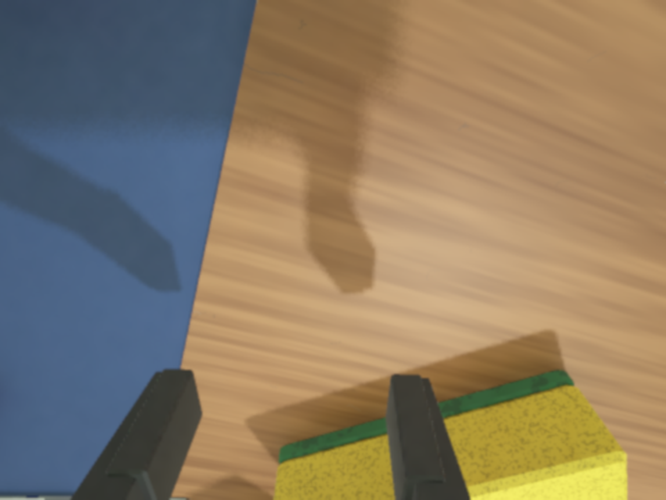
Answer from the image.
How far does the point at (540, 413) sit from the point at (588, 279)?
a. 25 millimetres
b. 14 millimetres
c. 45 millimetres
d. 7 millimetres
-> c. 45 millimetres
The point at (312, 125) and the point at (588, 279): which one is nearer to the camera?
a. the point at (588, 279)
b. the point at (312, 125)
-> b. the point at (312, 125)
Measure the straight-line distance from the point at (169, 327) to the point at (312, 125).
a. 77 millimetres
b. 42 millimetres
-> a. 77 millimetres
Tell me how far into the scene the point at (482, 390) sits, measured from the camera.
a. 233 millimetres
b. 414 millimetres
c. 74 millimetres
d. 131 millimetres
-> d. 131 millimetres
